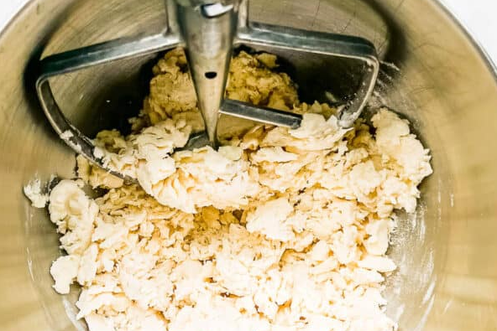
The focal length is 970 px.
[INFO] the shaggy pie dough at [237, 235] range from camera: 422 millimeters.
